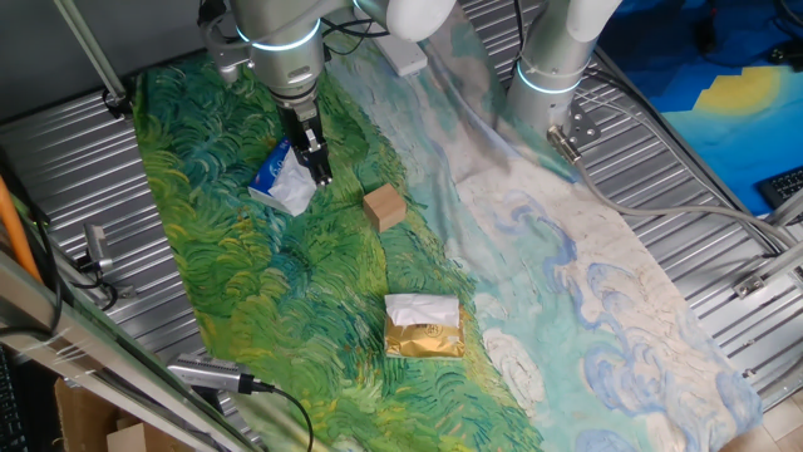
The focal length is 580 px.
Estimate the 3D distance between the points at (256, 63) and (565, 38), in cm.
52.9
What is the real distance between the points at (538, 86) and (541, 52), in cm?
7.7
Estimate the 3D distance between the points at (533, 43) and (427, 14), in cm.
44.5
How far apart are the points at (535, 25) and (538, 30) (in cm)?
1.7
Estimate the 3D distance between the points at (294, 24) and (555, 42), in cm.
50.6
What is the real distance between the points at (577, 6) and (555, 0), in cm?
4.8
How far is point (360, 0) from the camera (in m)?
0.648
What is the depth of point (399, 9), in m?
0.614
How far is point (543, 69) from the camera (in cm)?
103.8
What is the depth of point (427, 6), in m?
0.624
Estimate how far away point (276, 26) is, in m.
0.651
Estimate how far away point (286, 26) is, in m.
0.656
